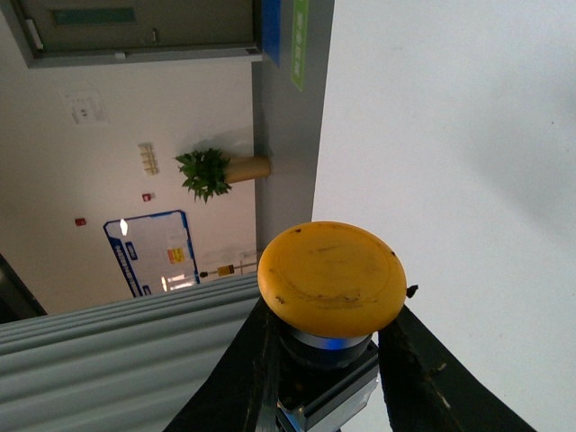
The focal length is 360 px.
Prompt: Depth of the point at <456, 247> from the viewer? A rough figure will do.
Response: about 27 centimeters

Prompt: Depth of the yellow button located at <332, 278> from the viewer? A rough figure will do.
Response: about 8 centimeters

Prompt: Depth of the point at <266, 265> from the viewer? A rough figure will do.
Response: about 8 centimeters

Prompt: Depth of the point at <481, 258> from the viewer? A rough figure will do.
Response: about 24 centimeters

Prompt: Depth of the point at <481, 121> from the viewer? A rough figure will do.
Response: about 22 centimeters

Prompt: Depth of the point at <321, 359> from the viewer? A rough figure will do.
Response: about 9 centimeters

